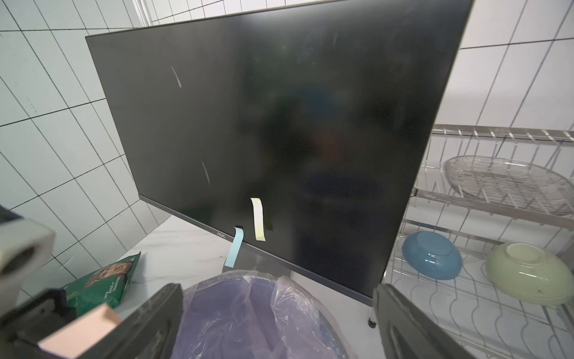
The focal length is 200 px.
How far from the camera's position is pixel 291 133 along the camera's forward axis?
25.9 centimetres

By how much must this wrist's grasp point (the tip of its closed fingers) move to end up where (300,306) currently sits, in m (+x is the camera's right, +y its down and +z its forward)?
(0.023, 0.076, 0.120)

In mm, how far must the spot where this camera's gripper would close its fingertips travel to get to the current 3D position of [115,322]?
142

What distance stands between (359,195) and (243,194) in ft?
0.62

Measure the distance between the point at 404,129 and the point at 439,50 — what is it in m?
0.06

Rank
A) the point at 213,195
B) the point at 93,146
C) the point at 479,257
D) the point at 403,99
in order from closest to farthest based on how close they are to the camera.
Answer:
the point at 403,99
the point at 213,195
the point at 479,257
the point at 93,146

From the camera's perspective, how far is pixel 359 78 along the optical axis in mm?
201

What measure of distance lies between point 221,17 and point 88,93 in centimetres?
58.3

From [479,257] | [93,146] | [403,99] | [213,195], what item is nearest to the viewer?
[403,99]

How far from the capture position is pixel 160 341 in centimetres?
8.1

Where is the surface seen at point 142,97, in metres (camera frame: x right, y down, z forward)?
(-0.251, -0.140, 0.368)

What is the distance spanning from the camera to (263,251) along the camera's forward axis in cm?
38.1

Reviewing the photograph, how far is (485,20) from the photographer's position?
0.35 meters

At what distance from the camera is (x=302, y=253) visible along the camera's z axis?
0.34 metres

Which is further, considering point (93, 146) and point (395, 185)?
point (93, 146)

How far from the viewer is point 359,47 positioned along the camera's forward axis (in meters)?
0.19

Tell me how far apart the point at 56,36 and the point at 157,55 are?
0.45 meters

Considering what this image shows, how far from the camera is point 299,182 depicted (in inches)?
11.18

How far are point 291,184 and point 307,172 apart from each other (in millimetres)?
34

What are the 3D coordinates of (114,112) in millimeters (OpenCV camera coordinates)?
(-353, -136, 430)

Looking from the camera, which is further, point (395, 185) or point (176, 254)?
point (176, 254)

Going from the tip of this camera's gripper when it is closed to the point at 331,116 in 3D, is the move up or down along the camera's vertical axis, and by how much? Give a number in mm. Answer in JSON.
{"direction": "up", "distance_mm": 118}

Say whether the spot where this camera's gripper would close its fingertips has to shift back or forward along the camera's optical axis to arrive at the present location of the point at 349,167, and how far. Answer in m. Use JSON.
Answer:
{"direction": "forward", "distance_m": 0.146}

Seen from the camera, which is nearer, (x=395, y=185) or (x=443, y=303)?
(x=395, y=185)

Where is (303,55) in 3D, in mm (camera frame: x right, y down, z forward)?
(26, -124, 216)

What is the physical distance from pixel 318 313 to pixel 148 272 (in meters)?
0.61

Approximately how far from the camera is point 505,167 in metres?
0.34
